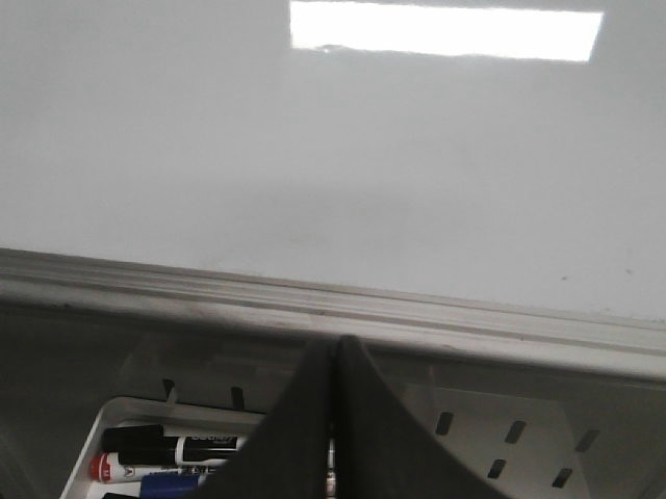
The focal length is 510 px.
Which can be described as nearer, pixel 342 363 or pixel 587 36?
pixel 342 363

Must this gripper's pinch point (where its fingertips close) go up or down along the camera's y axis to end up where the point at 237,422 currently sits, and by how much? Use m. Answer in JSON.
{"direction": "down", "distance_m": 0.073}

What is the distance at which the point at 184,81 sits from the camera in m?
0.20

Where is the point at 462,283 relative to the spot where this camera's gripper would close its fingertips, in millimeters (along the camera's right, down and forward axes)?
(46, -15, 72)

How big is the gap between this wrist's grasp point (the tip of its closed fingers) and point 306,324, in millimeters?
68

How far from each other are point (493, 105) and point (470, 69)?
0.057ft

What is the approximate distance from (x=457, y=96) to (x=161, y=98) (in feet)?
0.39

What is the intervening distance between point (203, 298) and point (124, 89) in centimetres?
9.0

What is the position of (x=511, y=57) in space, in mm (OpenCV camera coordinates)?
(70, -73, 206)

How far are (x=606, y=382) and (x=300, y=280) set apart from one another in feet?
0.38

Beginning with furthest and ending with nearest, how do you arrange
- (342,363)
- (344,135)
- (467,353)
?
(344,135) → (467,353) → (342,363)

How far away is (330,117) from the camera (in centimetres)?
20.2

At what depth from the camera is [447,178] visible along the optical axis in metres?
0.20

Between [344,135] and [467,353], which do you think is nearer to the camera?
[467,353]

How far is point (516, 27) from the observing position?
0.679ft

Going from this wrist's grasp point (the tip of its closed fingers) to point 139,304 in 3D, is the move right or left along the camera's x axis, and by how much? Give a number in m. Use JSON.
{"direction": "left", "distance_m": 0.073}

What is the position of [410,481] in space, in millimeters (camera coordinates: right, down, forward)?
(9, 30, 64)

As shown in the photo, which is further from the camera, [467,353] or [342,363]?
[467,353]

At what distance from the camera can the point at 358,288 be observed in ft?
0.62

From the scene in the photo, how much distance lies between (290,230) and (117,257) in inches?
2.63

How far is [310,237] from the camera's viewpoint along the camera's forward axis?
19.6cm

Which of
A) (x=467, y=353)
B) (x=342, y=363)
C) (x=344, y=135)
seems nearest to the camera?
(x=342, y=363)

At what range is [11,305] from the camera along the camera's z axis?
0.640 ft

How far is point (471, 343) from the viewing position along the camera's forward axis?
0.591ft

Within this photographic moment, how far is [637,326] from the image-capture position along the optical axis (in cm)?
18.3

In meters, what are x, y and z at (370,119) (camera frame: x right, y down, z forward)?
(0.013, -0.047, 0.202)

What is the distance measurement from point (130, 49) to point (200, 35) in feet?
0.09
